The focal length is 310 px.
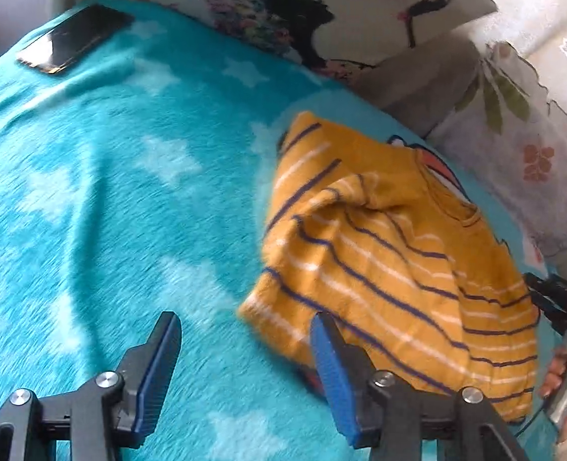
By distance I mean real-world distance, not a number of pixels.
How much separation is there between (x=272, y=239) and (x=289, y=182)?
0.06 metres

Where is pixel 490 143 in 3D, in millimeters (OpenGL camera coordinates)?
(326, 134, -391)

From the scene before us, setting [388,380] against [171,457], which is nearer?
[388,380]

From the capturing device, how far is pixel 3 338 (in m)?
0.13

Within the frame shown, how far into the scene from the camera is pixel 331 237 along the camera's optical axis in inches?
8.68

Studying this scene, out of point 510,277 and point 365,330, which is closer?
point 365,330

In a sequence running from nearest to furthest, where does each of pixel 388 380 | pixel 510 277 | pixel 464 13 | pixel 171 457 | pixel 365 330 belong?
1. pixel 388 380
2. pixel 171 457
3. pixel 365 330
4. pixel 464 13
5. pixel 510 277

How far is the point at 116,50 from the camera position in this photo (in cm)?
27.3

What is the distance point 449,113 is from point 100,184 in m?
0.47

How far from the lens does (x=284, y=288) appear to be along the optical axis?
19.5cm

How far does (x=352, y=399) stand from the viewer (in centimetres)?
7.4

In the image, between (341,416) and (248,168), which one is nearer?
(341,416)

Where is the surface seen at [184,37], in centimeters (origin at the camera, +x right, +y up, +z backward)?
(-11.9, 25.0, -32.5)

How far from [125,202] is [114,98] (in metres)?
0.12

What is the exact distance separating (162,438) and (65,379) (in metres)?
0.07

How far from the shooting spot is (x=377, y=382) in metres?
0.08

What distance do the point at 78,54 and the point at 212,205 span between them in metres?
0.25

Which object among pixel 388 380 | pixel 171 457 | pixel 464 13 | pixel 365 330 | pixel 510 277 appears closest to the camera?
pixel 388 380

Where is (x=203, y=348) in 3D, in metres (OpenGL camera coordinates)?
(-0.050, -0.077, -0.185)

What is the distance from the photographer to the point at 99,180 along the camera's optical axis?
205 millimetres

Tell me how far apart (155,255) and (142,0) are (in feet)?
1.34

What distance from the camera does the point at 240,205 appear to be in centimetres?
24.7

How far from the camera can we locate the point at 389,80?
0.43 meters
